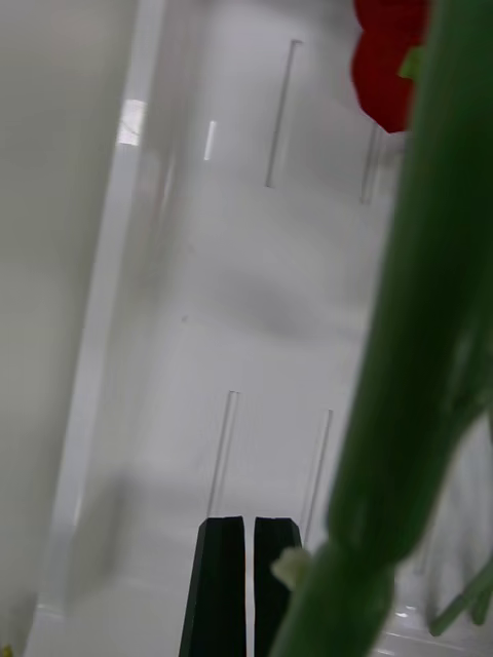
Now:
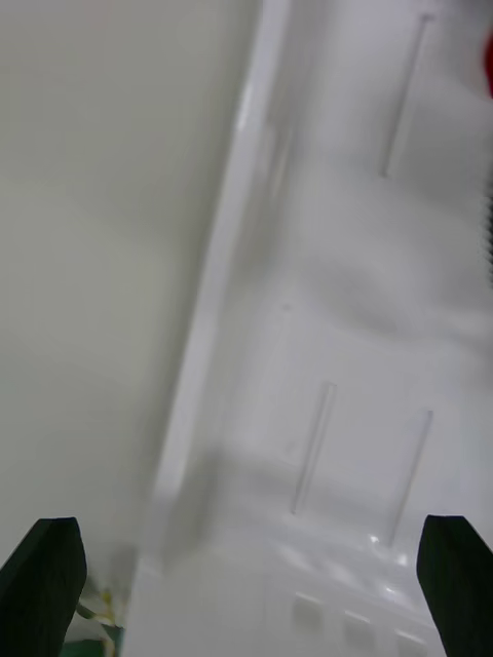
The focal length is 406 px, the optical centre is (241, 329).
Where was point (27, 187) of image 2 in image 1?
out of view
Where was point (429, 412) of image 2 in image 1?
[328, 411]
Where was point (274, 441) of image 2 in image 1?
[181, 456]
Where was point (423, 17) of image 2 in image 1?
[293, 41]
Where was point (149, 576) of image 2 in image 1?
[50, 621]
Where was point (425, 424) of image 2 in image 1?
[326, 423]
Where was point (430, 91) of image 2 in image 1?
[304, 108]
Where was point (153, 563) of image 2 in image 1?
[55, 605]
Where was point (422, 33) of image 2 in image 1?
[292, 55]
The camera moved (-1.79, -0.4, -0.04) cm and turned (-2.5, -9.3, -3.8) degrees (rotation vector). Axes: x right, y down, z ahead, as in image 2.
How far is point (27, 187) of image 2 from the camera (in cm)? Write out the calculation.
Match in image 1: out of view, so can't triangulate
Estimated depth ~ 23.9 cm
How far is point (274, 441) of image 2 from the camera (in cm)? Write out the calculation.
Match in image 1: (181, 456)
Lens distortion: small
With the camera's turn undone = (181, 456) rotated by (2.5, 9.3, 3.8) degrees = (240, 433)
Shift in x = 240 - 274 = -34 px
Pixels from centre = 240 - 241 = -1 px
Depth = (focal length * move right - pixels from centre * move ahead) / shift = (406 * (-1.79) - (-1) * (-0.04)) / (-34) = (-726.74 - 0.04) / (-34) = -726.78 / (-34) = 21.4 cm
